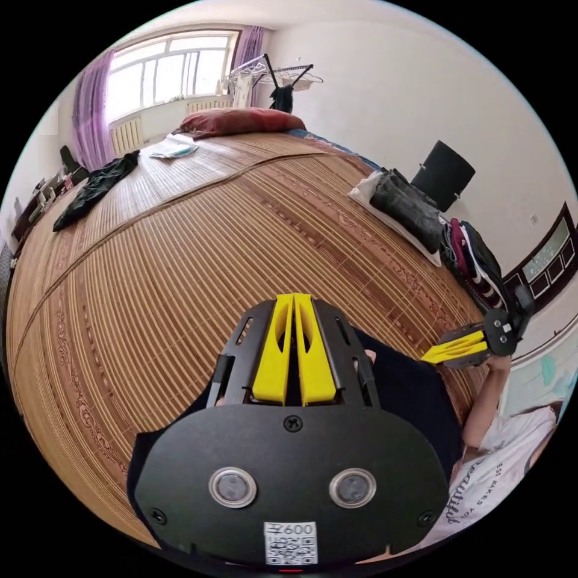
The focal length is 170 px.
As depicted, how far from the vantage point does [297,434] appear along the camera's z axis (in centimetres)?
4.3
